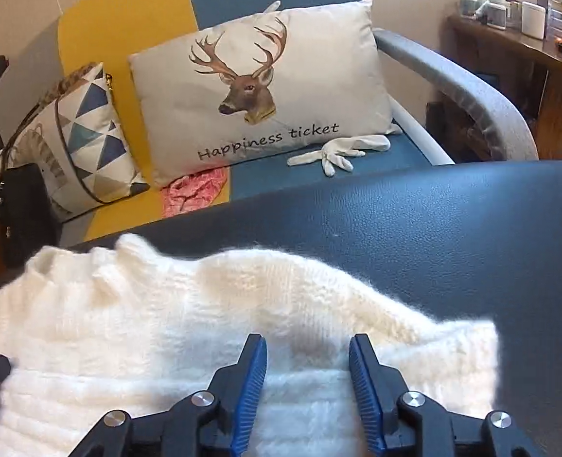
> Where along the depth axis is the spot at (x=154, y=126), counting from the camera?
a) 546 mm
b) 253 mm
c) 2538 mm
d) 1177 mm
a) 546 mm
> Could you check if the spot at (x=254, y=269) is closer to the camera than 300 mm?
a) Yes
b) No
a) Yes
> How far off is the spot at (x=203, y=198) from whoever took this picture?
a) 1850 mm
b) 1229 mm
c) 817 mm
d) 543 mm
d) 543 mm
